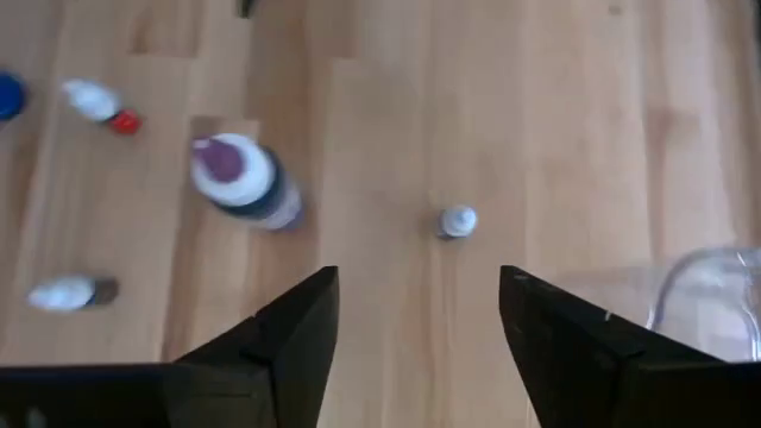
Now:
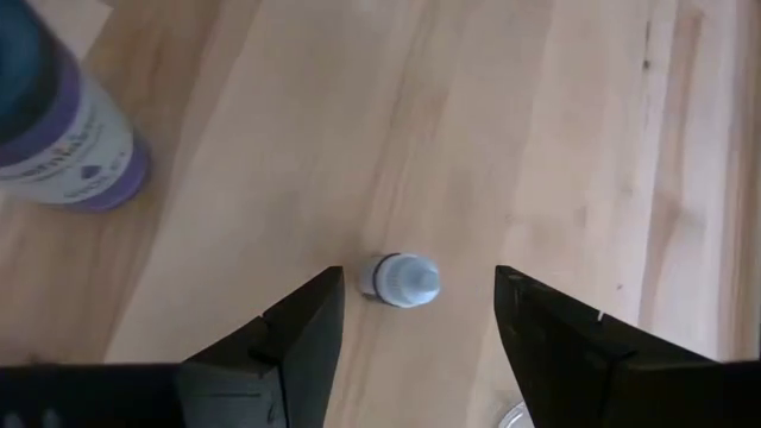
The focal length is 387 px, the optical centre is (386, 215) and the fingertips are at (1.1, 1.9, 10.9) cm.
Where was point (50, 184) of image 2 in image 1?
[273, 221]
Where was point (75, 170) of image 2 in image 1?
[285, 211]
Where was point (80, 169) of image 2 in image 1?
[287, 210]
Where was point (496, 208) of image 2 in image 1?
[513, 160]
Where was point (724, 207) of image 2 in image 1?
[719, 98]
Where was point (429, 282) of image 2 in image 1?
[470, 217]
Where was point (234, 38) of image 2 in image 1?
[325, 107]
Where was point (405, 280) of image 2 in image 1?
[457, 220]
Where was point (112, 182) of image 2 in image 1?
[296, 212]
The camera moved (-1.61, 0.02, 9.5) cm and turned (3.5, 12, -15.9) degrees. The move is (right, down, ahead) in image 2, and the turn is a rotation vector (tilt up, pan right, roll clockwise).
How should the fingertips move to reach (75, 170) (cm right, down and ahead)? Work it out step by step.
Match in image 1: (285, 211)
Lens distortion: small
Corrected for the turn = (285, 211) rotated by (-3.5, -12, 15.9) degrees = (195, 194)
Shift in x = 195 − 75 = 120 px
Pixels from centre = 195 − 386 = -191 px
Depth = (focal length × move right − pixels from centre × move ahead) / shift = (387 × (-1.61) − (-191) × 9.5) / 120 = (-623.07 − (-1814.5)) / 120 = 1191.43 / 120 = 9.9 cm
Right of the camera = (x − centre x) × depth / focal length = (75 − 386) × 9.9 / 387 = -8.0 cm
Down from the camera = (y − centre y) × depth / focal length = (170 − 215) × 9.9 / 387 = -1.2 cm
Offset = (right, down, depth) − fingertips = (-8.0, -1.2, 9.9) − (1.1, 1.9, 10.9) = (-9.1, -3.1, -1.0) cm
Between the fingers? no
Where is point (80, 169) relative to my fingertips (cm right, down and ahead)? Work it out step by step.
Match in image 1: (287, 210)
Lens distortion: small
Corrected for the turn = (287, 210) rotated by (-3.5, -12, 15.9) degrees = (198, 193)
Shift in x = 198 − 80 = 118 px
Pixels from centre = 198 − 386 = -188 px
Depth = (focal length × move right − pixels from centre × move ahead) / shift = (387 × (-1.61) − (-188) × 9.5) / 118 = (-623.07 − (-1786)) / 118 = 1162.93 / 118 = 9.9 cm
Right of the camera ≈ -8.0 cm
Down from the camera ≈ -1.2 cm
Offset = (right, down, depth) − fingertips = (-8.0, -1.2, 9.9) − (1.1, 1.9, 10.9) = (-9.1, -3.1, -1.0) cm
Between the fingers? no
